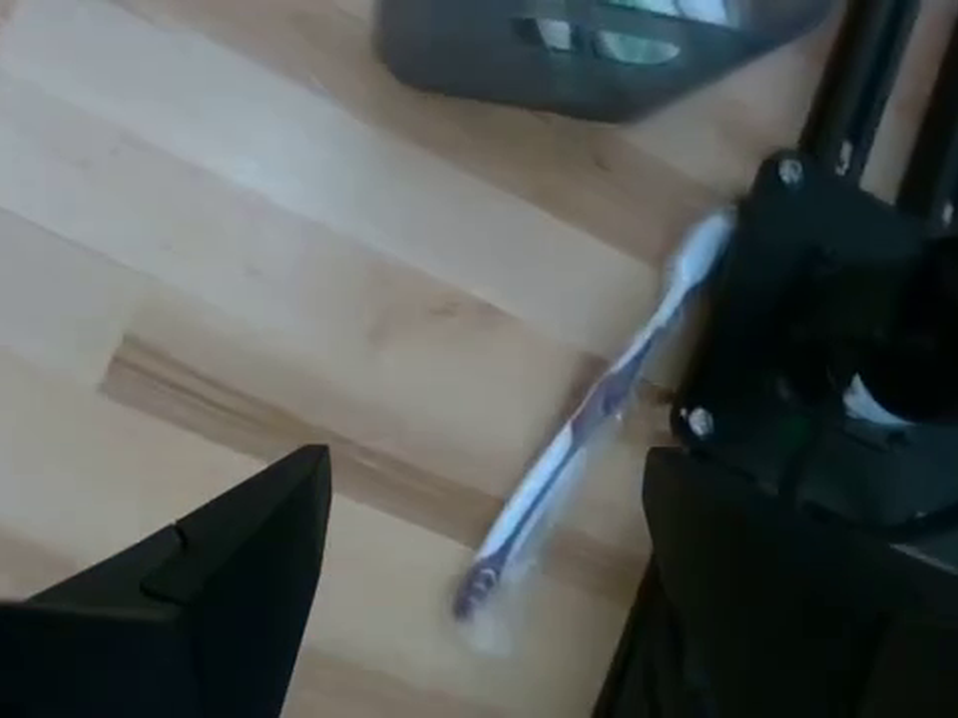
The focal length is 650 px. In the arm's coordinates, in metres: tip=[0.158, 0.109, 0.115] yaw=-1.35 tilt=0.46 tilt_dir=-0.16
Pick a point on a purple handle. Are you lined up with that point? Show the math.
Purple handle: pixel (589, 407)
Where the gripper would land: (389, 436)
Gap right in the picture ≈ 0.079 m
Gap up in the picture ≈ 0.011 m
Picture right, in the arm's axes = (cos(yaw), sin(yaw)) = (cos(-1.35), sin(-1.35)) = (0.219, -0.976)
Picture up, in the arm's axes = (-sin(yaw), cos(yaw)) = (0.976, 0.219)
Move = gap right × picture right + gap up × picture up = 0.079 × (0.219, -0.976) + 0.011 × (0.976, 0.219) = (0.028, -0.075) m
Goal = tip + move = (0.158, 0.109) + (0.028, -0.075) = (0.186, 0.034) m
Length of the move = √(0.028² + (-0.075)²) = 0.080 m
Lined up (within 0.02 m)? 0.080 ≥ 0.02, so no
